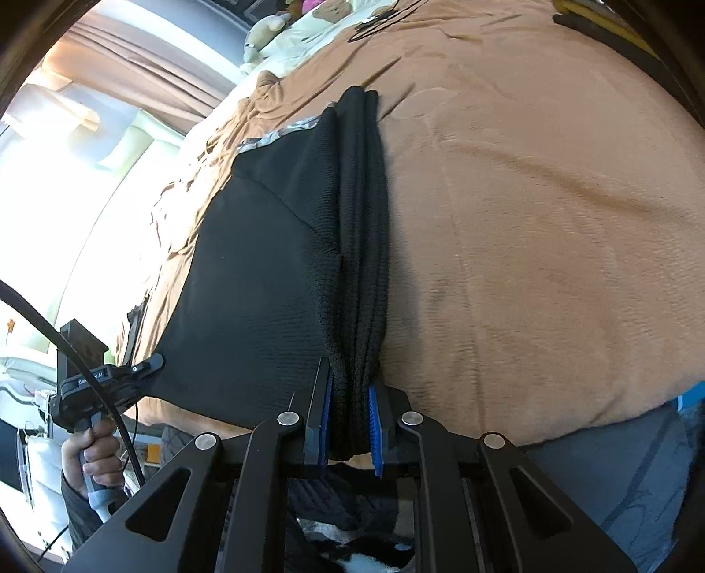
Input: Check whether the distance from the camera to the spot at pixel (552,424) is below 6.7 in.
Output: yep
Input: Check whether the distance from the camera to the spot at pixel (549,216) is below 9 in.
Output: yep
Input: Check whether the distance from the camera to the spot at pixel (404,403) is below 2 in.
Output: nope
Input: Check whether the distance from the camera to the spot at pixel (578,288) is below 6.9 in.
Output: yep
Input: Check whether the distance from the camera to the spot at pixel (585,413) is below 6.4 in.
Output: yep
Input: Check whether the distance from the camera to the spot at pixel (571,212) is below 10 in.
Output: yep
